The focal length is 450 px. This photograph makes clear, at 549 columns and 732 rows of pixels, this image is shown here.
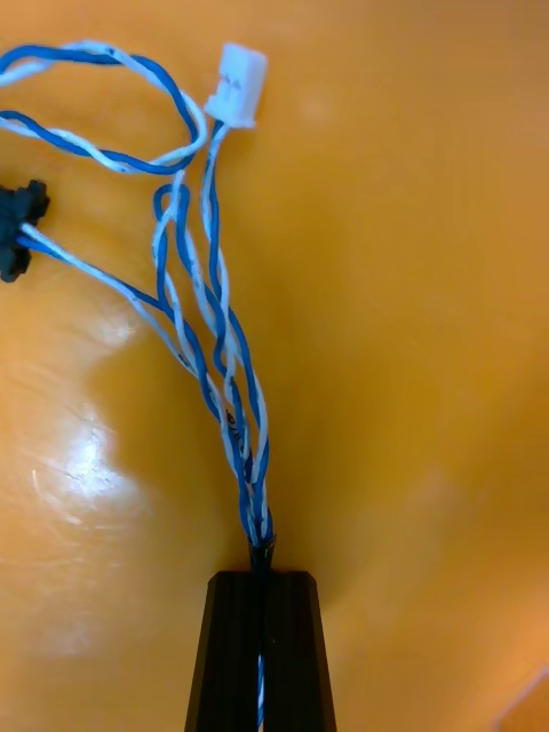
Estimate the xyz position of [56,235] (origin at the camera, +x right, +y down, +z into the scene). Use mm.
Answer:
(-33, -21, 71)

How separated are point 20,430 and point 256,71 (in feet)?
0.238

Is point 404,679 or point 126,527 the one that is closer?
point 126,527

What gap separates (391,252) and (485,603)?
8.3 cm

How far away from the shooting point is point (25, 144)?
6.6 centimetres

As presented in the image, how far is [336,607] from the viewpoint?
103mm

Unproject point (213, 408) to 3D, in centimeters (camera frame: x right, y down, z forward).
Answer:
(-0.9, 0.8, 8.2)

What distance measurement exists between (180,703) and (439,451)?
0.096 meters

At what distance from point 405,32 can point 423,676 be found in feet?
0.445

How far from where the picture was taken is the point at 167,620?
104mm

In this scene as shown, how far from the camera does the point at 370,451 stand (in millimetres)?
87

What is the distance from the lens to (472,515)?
0.302 feet

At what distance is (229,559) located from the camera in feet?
0.316

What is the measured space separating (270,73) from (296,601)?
0.093m

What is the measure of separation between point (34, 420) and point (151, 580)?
44 mm

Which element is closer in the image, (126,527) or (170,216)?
(170,216)

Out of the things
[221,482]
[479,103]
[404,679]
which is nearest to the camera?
[479,103]

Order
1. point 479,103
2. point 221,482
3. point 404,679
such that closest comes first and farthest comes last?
point 479,103, point 221,482, point 404,679

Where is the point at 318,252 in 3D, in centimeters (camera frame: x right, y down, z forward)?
(0.9, -1.8, 7.3)

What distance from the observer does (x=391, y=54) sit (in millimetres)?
62

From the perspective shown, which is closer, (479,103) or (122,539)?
(479,103)

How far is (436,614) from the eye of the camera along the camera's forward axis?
0.338 feet

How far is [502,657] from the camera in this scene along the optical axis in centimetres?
10.9
